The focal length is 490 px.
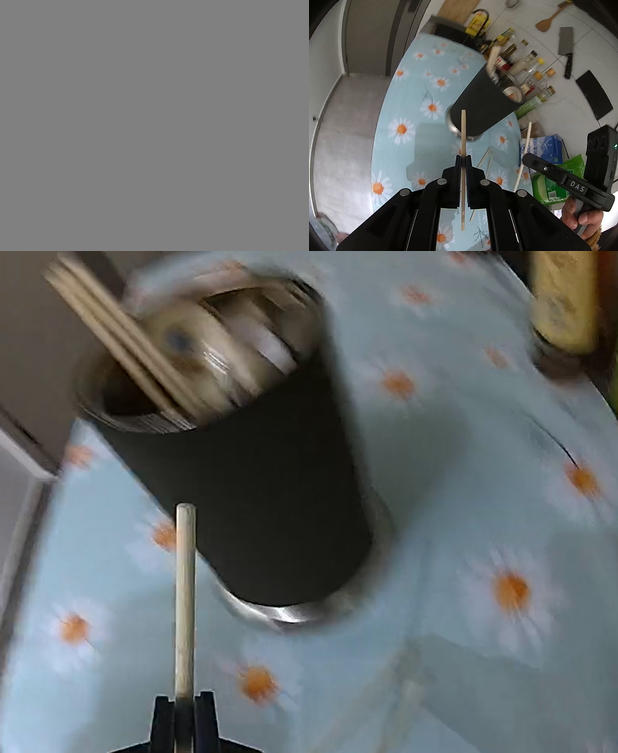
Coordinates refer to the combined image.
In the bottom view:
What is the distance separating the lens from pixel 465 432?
327mm

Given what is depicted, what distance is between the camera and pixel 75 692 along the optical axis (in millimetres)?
274

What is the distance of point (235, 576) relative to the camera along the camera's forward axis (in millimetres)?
247

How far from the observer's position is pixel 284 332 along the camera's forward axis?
0.727ft

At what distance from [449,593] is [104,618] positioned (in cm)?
22.5

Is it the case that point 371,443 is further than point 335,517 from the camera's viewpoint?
Yes

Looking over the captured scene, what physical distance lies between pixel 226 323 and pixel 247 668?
0.605 feet

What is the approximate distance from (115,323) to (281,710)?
0.21m

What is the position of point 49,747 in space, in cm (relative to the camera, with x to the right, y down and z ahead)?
(-16.3, 15.8, 25.2)

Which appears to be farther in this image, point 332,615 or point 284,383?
point 332,615

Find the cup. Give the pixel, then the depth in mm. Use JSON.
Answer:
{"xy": [248, 477], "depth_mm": 174}

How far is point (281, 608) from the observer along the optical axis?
26.4 cm

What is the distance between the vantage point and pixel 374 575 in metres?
0.28

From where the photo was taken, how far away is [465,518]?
11.37 inches

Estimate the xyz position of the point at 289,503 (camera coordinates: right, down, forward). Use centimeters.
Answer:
(-0.8, 0.0, 19.1)

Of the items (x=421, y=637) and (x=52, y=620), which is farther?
(x=52, y=620)

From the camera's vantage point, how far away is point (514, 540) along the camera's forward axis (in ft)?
0.89

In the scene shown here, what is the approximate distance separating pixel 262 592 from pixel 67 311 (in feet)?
4.24
